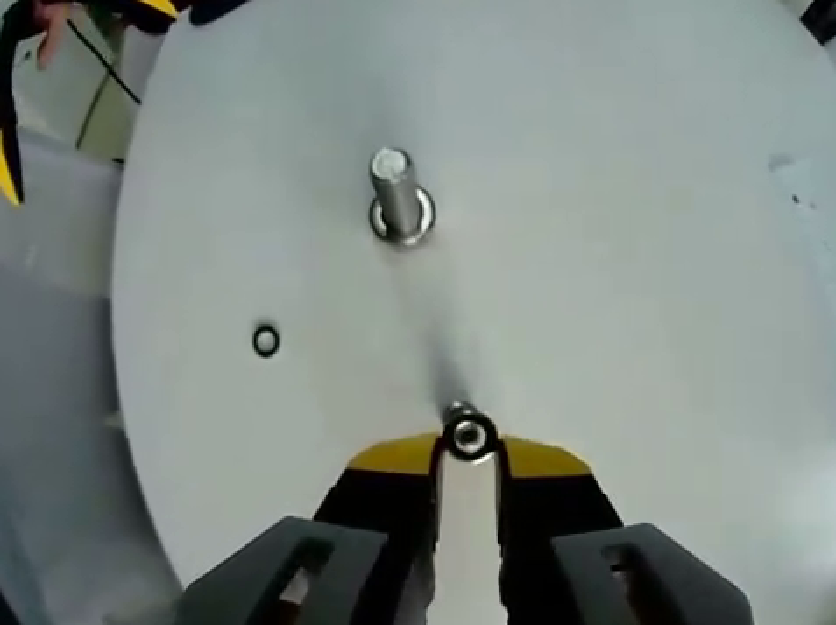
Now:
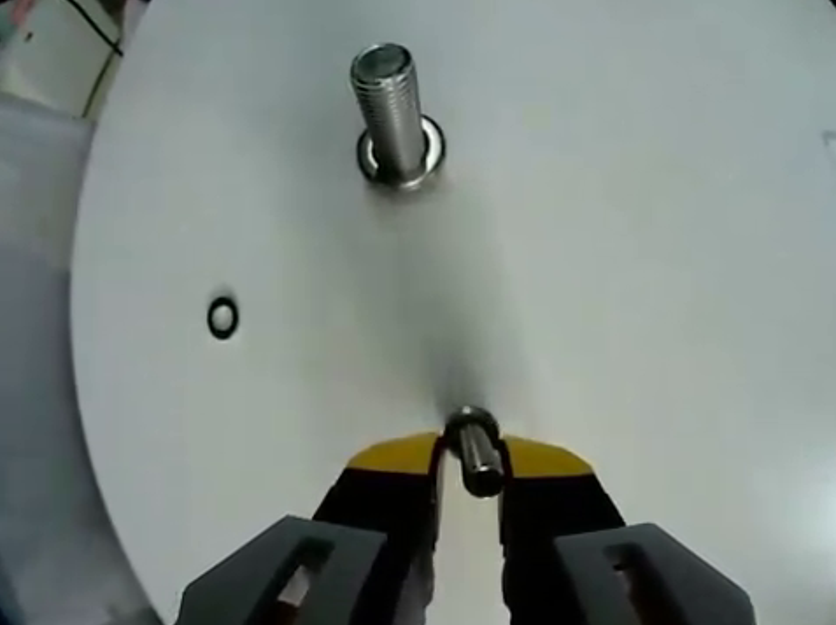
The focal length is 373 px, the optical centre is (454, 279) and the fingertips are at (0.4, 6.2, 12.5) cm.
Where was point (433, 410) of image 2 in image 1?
[434, 414]
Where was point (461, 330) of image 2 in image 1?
[455, 350]
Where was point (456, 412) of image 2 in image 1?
[454, 414]
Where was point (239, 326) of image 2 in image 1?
[280, 348]
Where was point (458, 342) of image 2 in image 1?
[452, 359]
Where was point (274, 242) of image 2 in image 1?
[304, 282]
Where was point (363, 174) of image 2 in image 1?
[373, 232]
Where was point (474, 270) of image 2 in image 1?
[461, 305]
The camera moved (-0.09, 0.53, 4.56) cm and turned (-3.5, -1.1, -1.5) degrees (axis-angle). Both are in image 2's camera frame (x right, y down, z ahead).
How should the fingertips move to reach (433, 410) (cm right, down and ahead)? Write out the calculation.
Match in image 1: (434, 414)
Lens distortion: too large to triangulate
Depth by eye: about 13.3 cm
Right of the camera: about -0.8 cm
Down from the camera: about 4.9 cm
Offset = (right, down, depth) - fingertips = (-0.8, 4.9, 13.3) - (0.4, 6.2, 12.5) = (-1.2, -1.3, 0.8) cm
Between the fingers? maybe
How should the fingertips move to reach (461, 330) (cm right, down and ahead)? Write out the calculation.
Match in image 1: (455, 350)
Lens distortion: small
With the camera's turn undone = (455, 350) rotated by (3.5, 1.1, 1.5) degrees = (461, 327)
Shift in y = 327 - 330 = -3 px, too small to triangulate
Depth by eye: about 13.9 cm
Right of the camera = (x - centre x) * depth / focal length = (461 - 454) * 13.9 / 373 = 0.3 cm
Down from the camera = (y - centre y) * depth / focal length = (330 - 279) * 13.9 / 373 = 1.9 cm
Offset = (right, down, depth) - fingertips = (0.3, 1.9, 13.9) - (0.4, 6.2, 12.5) = (-0.1, -4.3, 1.4) cm
Between the fingers? no
